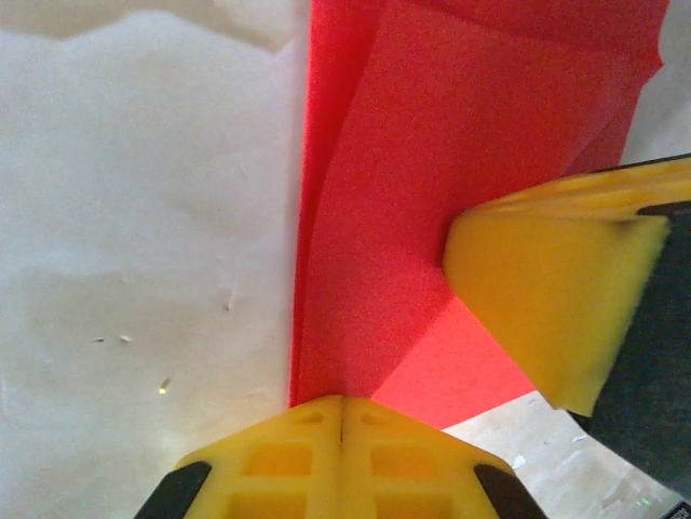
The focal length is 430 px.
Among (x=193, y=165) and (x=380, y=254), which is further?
(x=380, y=254)

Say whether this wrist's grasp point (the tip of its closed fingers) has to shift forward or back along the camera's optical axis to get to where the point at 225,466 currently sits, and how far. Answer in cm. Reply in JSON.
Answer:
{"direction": "back", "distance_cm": 3.1}

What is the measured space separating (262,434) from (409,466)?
2.6cm

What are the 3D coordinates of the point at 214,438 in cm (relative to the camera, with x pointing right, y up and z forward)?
(-2.3, -3.3, 8.0)

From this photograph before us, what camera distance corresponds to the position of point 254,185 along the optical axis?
0.066 metres

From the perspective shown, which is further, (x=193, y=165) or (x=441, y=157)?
(x=441, y=157)

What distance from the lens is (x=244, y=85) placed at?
60mm

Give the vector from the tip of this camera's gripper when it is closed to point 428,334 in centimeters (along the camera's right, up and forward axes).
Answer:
(2.0, 1.8, 0.4)

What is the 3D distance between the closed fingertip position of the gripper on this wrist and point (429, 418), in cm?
2.9

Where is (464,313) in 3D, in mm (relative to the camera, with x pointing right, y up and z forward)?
(30, -12, 102)

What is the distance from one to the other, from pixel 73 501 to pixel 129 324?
0.033 m

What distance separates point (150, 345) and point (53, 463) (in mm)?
24

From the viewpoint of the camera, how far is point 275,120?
0.064 m

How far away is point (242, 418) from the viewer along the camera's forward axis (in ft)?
0.267

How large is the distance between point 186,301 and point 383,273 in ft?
0.124

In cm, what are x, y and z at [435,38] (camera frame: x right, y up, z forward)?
(1.7, 3.9, 7.2)

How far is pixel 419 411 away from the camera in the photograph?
0.350 ft

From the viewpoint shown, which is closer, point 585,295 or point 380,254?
point 585,295

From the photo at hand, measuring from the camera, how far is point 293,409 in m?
0.083

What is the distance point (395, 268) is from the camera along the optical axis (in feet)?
0.283

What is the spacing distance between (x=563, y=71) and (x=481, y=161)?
0.092 ft

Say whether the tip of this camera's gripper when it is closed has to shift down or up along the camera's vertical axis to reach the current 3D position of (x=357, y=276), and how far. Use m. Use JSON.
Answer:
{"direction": "up", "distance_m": 0.032}

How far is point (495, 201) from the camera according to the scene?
0.092 m

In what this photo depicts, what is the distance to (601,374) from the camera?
0.206ft
